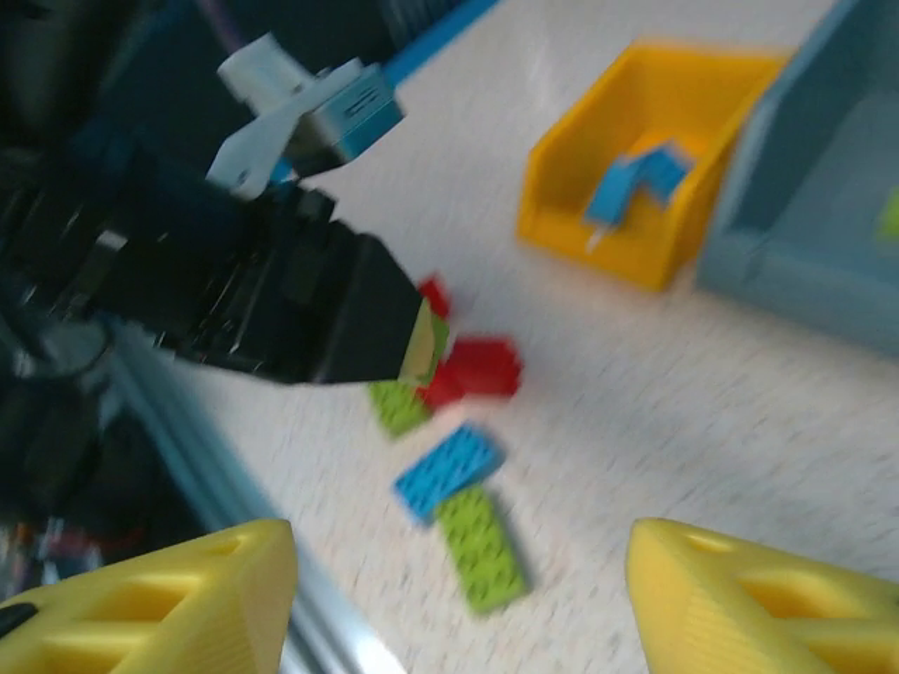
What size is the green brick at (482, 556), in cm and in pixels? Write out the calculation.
Real size: about 6.4 cm
Endpoints: (455, 496), (504, 605)
Size in the image = sqrt((504 - 455)^2 + (605 - 496)^2) = 120 px
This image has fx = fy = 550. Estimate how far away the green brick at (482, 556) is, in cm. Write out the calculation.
Distance from the camera = focal length * real size / size in the image = 550 * 6.4 / 120 = 29.3 cm
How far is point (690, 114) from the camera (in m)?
0.432
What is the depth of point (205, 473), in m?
0.424
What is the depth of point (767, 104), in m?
0.288
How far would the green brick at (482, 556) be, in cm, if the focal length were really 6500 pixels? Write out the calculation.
Distance from the camera = focal length * real size / size in the image = 6500 * 6.4 / 120 = 346.7 cm
